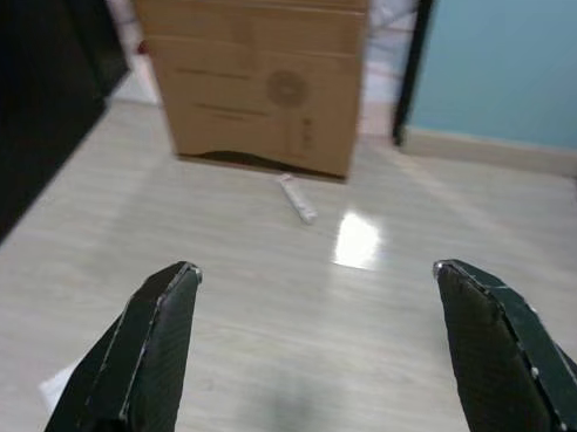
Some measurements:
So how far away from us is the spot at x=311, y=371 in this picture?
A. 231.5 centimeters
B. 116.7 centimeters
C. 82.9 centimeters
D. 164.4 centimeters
C.
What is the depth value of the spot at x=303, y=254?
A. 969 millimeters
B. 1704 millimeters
A.
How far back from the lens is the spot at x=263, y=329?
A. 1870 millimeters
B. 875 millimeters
B.
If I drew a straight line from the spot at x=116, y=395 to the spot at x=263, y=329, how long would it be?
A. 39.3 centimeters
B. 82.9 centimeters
B.
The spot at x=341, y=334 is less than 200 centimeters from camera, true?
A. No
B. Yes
B.
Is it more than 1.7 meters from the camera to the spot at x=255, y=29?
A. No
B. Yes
A.
